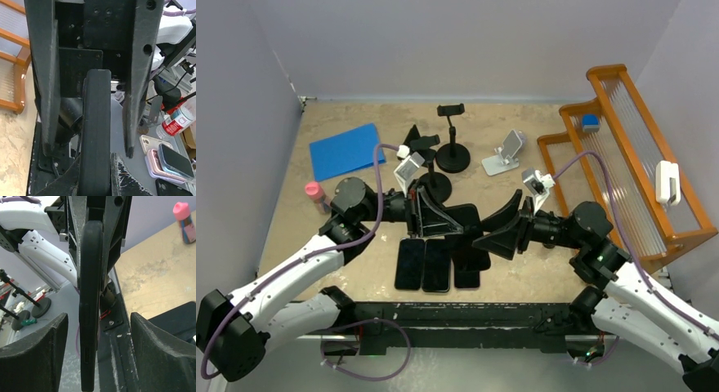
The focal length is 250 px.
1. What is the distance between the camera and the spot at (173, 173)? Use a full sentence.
The depth of the spot at (173, 173) is 68.7 centimeters.
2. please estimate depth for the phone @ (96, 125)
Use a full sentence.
The phone @ (96, 125) has a depth from the camera of 10.4 centimeters.
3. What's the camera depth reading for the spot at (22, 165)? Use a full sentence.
The picture puts the spot at (22, 165) at a depth of 48.7 centimeters.
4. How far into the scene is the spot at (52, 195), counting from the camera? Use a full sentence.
The scene depth at the spot at (52, 195) is 8.4 centimeters.
